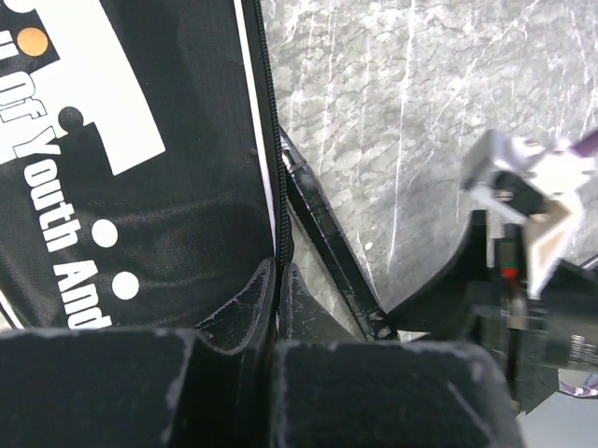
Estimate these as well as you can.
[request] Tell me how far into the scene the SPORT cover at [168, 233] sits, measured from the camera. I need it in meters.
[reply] approx. 0.209 meters
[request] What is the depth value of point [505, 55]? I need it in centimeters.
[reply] approx. 36.6 centimeters
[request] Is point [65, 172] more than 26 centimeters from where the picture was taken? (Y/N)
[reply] N
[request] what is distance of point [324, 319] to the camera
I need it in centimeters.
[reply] approx. 8.8 centimeters
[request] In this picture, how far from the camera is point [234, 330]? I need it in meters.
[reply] approx. 0.080 meters
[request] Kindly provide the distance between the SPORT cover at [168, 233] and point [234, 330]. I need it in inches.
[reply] approx. 5.6 inches
